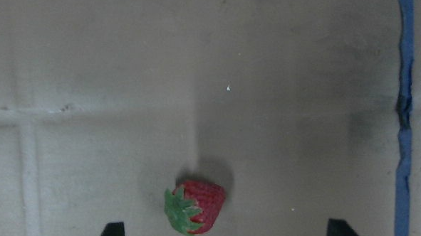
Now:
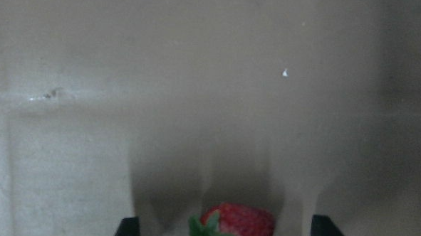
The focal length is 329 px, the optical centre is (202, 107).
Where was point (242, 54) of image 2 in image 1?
[198, 76]
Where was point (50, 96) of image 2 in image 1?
[65, 109]
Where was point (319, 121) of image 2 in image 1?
[254, 120]
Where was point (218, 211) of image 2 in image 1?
[183, 185]
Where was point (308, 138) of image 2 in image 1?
[247, 133]
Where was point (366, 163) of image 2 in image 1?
[289, 149]
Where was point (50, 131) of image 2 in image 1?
[65, 134]
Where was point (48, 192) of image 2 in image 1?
[64, 178]
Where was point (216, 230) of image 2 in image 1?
[182, 198]
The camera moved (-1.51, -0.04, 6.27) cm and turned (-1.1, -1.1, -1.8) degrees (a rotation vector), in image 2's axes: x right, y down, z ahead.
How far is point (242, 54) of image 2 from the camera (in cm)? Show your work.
Same point in image 1: (198, 76)
Lens distortion: small
With the camera's turn undone = (198, 76) rotated by (1.1, 1.1, 1.8) degrees = (205, 70)
Disparity in x = 205 − 242 = -37 px
Pixels from centre = 205 − 202 = 3 px
Depth = (focal length × move right − pixels from centre × move ahead) / disparity = (329 × (-1.51) − 3 × 6.27) / (-37) = (-496.79 − 18.81) / (-37) = -515.6 / (-37) = 13.9 cm
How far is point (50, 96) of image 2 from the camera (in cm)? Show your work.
Same point in image 1: (65, 109)
Lens distortion: small
With the camera's turn undone = (65, 109) rotated by (1.1, 1.1, 1.8) degrees = (72, 99)
Disparity in x = 72 − 50 = 22 px
Pixels from centre = 72 − 202 = -130 px
Depth = (focal length × move right − pixels from centre × move ahead) / disparity = (329 × (-1.51) − (-130) × 6.27) / 22 = (-496.79 − (-815.1)) / 22 = 318.31 / 22 = 14.5 cm
